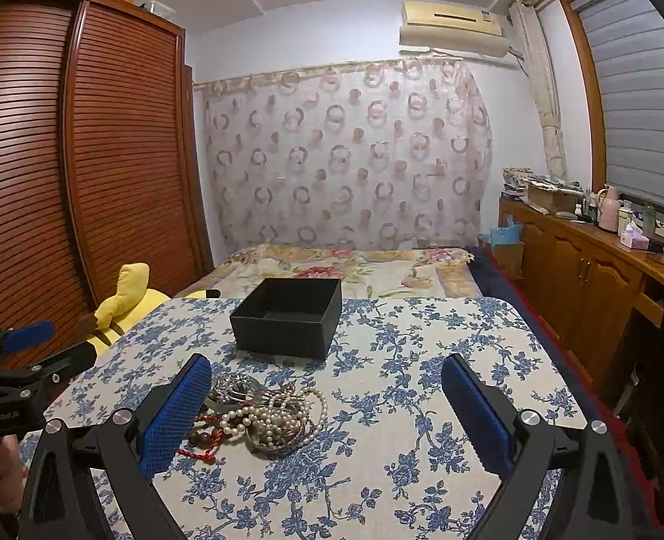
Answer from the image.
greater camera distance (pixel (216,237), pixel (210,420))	Pixel (216,237).
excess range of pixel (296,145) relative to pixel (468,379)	198.9cm.
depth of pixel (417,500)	16.4cm.
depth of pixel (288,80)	187.8cm.
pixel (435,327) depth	39.5cm.
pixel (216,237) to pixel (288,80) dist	149.2cm.
